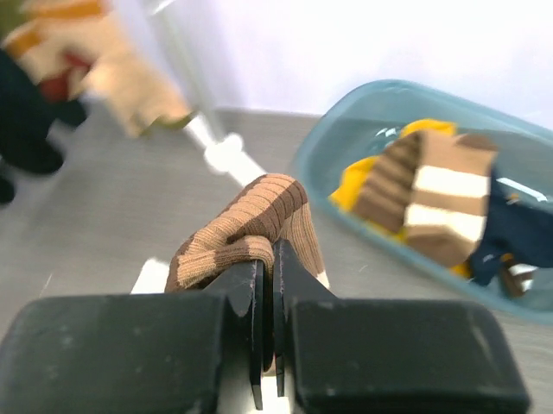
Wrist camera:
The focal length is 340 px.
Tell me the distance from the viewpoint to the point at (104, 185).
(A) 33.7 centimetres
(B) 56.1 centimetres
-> (B)
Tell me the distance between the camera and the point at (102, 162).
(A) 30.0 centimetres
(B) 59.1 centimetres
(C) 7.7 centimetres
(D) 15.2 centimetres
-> (B)
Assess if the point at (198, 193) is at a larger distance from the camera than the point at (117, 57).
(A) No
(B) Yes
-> (B)
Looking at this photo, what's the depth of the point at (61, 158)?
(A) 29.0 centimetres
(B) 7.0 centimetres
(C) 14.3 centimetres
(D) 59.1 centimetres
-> (D)
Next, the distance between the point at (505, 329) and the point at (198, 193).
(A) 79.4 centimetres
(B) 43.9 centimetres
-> (B)
